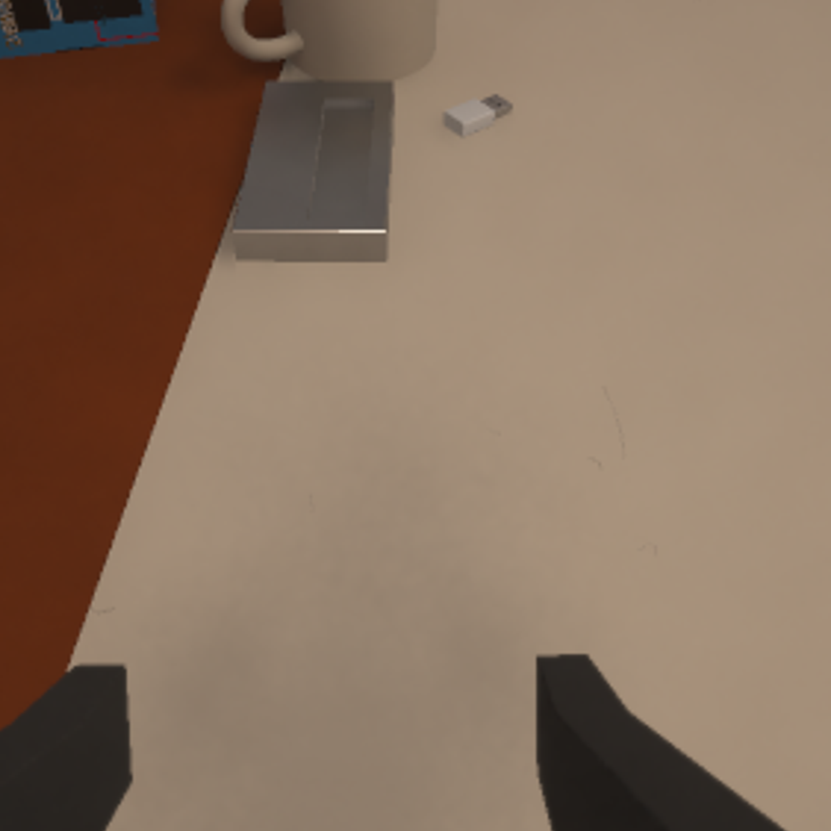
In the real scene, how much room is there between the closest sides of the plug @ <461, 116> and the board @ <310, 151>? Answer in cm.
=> 2
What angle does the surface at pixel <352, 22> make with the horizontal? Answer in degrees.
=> 88
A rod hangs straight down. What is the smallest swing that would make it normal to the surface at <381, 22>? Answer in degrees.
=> 88
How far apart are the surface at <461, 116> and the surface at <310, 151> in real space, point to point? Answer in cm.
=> 8
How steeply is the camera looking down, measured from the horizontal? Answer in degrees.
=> 47
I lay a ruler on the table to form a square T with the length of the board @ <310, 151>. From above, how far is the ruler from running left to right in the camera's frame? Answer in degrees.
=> 1
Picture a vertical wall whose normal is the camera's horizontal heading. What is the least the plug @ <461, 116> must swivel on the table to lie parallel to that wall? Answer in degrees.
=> 37
